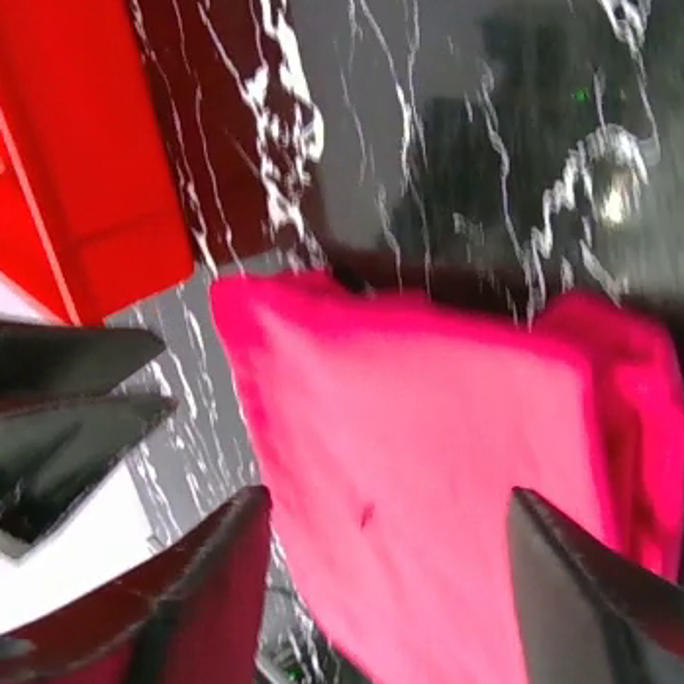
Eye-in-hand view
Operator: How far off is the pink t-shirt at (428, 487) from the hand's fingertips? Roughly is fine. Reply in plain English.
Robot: Distance is 14 cm.
